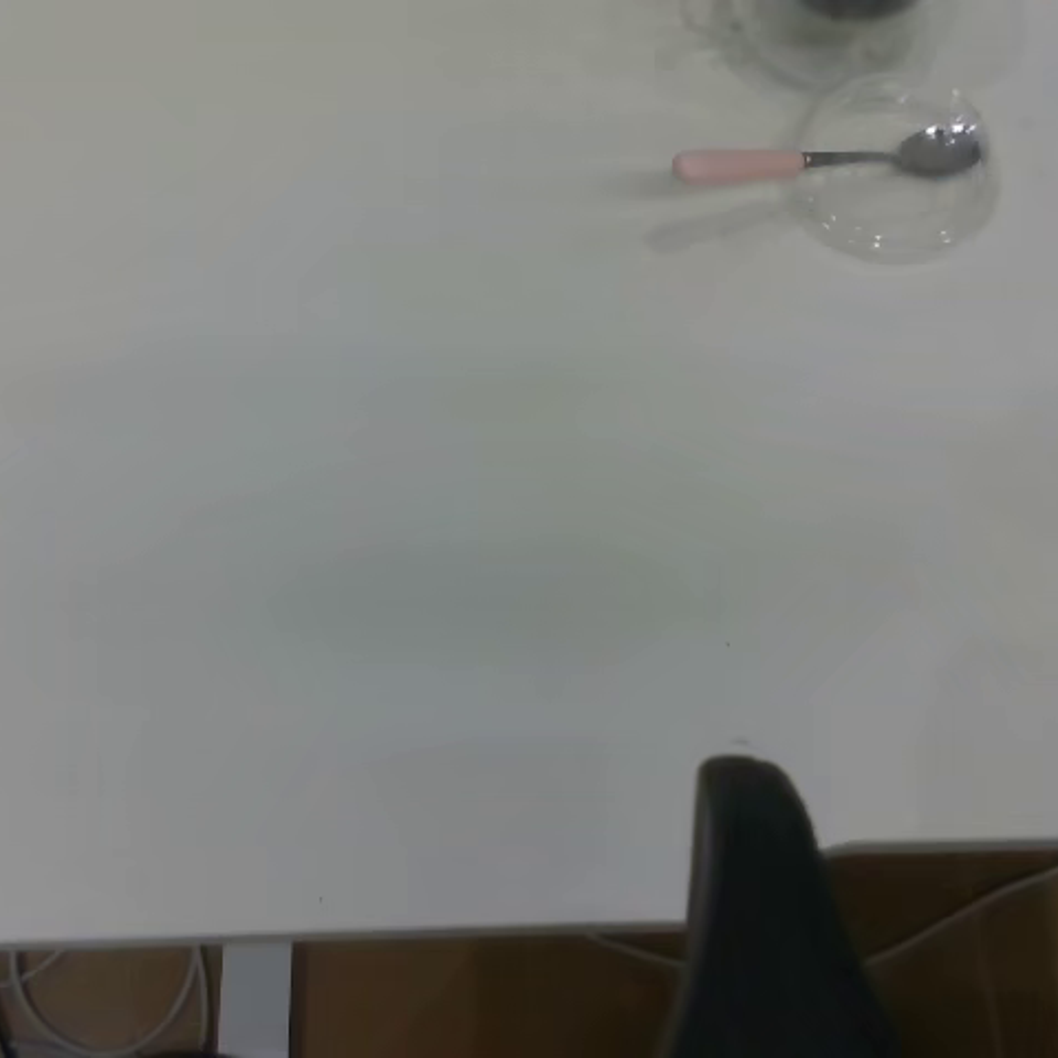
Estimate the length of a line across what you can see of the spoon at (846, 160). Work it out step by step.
Real span ≈ 12.8 cm
Opposite edges: (678, 179), (983, 146)
Span in pixels = √((983 − 678)² + (179 − 146)²) = 307 px
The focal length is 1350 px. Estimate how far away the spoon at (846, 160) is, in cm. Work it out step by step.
Depth = focal length × real span / span in pixels = 1350 × 12.8 / 307 = 56.3 cm
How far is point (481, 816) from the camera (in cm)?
46.6
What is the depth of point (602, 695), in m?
0.483
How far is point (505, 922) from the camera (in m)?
0.454
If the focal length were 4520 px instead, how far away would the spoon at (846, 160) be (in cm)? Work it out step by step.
Depth = focal length × real span / span in pixels = 4520 × 12.8 / 307 = 188.5 cm
